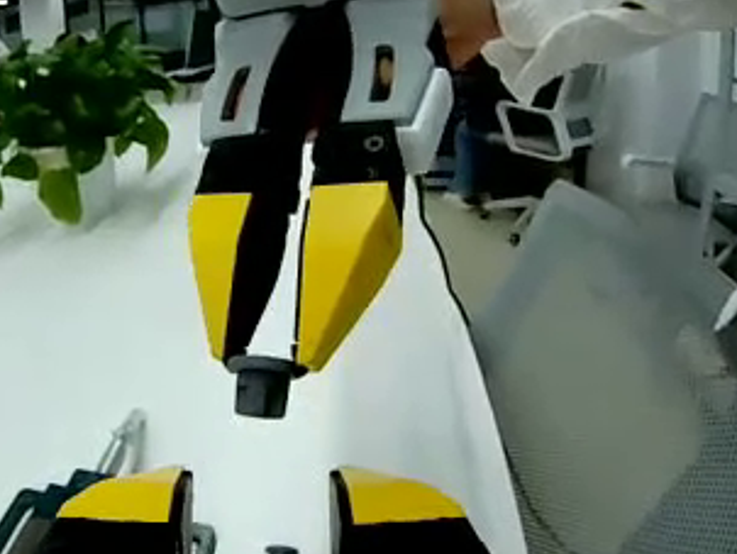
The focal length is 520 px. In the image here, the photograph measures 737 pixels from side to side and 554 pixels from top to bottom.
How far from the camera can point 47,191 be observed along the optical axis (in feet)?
1.99

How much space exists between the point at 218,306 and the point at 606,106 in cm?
243.2

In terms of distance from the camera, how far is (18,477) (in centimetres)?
27.8

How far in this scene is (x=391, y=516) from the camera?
0.306ft

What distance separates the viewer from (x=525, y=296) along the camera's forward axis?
41.5cm

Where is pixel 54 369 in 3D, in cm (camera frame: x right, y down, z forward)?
(-27.3, 8.7, 39.0)

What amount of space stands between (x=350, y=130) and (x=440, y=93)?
0.03 m

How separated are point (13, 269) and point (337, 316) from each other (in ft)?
2.02

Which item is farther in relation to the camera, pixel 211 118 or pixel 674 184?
pixel 674 184

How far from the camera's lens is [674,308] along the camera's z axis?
0.29 m

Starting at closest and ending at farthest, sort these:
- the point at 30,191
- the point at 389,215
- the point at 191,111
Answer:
1. the point at 389,215
2. the point at 30,191
3. the point at 191,111

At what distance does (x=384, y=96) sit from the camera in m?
0.15

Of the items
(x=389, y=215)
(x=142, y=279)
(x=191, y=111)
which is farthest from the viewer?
(x=191, y=111)

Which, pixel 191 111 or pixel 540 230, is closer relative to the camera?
pixel 540 230

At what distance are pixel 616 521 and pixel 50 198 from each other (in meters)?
0.73

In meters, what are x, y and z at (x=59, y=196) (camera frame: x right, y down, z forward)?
(-0.423, -0.112, 0.615)

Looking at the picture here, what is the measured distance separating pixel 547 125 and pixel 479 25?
86.42 inches

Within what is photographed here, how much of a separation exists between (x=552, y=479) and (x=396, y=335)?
21.4 cm

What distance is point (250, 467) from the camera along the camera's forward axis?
0.33 meters

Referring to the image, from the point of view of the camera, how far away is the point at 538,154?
2.23m

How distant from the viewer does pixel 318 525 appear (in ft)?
0.94

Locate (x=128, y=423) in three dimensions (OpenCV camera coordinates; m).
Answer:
(-0.163, 0.105, 0.321)

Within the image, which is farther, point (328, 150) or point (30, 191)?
point (30, 191)
